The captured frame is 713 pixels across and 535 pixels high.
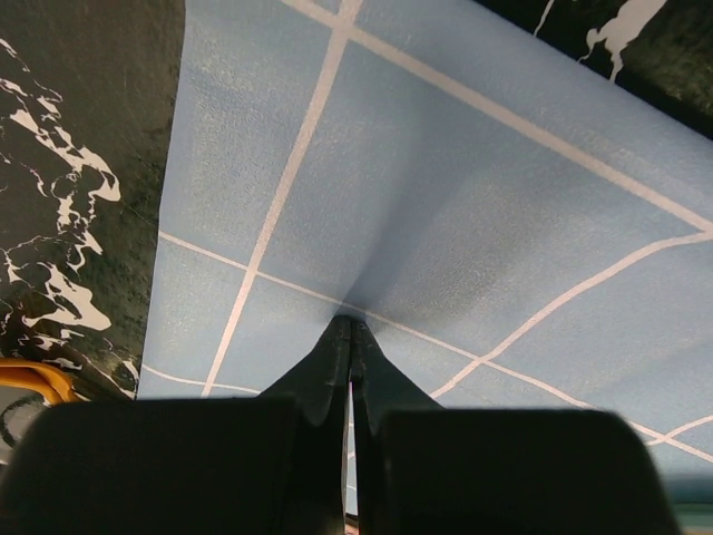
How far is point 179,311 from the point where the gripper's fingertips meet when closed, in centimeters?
6.4

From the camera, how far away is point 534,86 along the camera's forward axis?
0.084 m

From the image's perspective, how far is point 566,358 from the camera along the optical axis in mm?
142

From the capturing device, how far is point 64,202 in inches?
5.15

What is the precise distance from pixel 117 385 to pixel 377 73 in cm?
21.0

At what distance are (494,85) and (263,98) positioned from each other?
0.160 ft

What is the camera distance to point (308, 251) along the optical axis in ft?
0.416

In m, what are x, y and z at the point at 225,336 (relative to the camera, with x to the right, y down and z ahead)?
(-0.051, 0.025, 0.166)

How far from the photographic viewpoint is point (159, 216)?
0.414ft

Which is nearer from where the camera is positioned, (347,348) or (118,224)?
(347,348)

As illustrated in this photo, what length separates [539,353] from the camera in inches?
5.62

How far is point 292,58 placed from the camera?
8.8 cm

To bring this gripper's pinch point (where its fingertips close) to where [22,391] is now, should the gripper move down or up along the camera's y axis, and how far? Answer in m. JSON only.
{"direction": "down", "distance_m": 0.052}

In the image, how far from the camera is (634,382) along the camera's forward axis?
0.145 meters

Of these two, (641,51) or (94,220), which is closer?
(641,51)

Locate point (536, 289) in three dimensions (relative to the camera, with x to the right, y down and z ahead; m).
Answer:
(0.050, 0.005, 0.123)

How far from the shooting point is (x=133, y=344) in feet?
0.619

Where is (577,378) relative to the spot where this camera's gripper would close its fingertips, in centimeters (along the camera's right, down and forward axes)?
(7.8, 1.8, 0.0)

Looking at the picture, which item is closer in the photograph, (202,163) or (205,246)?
(202,163)

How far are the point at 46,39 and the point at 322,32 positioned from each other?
6.3 cm

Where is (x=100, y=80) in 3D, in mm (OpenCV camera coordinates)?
(-60, -44, 100)

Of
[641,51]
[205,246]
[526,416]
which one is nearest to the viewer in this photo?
[526,416]

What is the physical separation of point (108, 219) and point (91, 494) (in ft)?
0.402

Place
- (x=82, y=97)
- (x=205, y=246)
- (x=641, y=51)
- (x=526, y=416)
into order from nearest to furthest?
1. (x=526, y=416)
2. (x=641, y=51)
3. (x=82, y=97)
4. (x=205, y=246)

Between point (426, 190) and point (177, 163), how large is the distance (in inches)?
2.51

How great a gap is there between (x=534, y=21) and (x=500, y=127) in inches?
0.80

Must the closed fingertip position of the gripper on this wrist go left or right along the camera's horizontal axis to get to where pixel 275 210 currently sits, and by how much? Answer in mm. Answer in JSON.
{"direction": "left", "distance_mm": 20}
